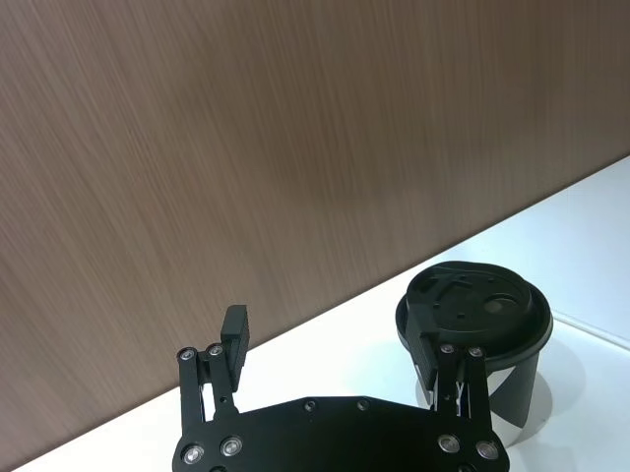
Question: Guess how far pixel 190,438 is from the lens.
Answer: I'd estimate 0.119 m.

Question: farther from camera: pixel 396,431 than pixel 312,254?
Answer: no

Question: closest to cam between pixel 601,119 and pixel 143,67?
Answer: Pixel 143,67 is the nearer one.

